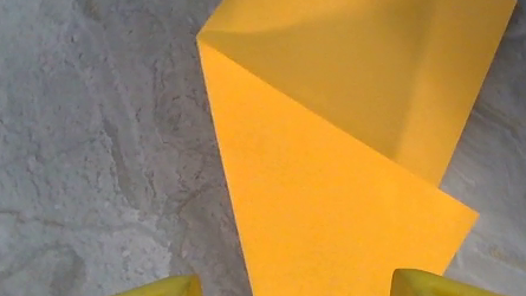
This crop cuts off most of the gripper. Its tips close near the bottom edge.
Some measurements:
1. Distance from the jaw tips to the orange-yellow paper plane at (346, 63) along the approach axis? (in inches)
3.3 in.
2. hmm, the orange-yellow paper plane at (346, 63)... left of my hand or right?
Right.
